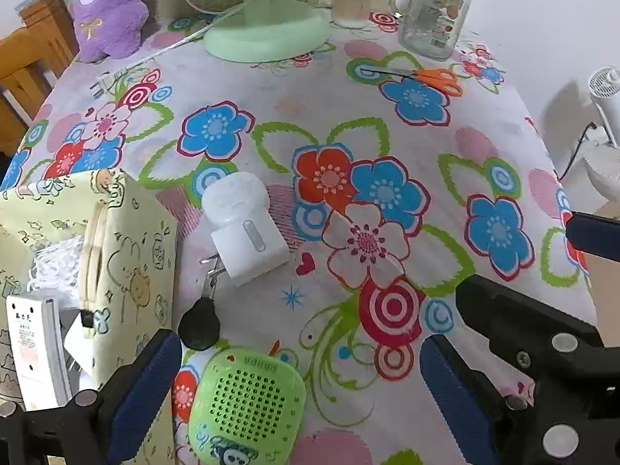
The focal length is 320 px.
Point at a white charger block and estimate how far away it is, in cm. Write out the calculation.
Pixel: (250, 247)
Edges: (221, 260), (279, 231)
Size in the image = √((279 − 221)² + (260 − 231)²) = 65 px
Physical size ≈ 4.5 cm
Distance = focal length × physical size / size in the image = 320 × 4.5 / 65 = 22.2 cm
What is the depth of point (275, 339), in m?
0.215
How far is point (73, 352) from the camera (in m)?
0.172
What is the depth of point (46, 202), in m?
0.164
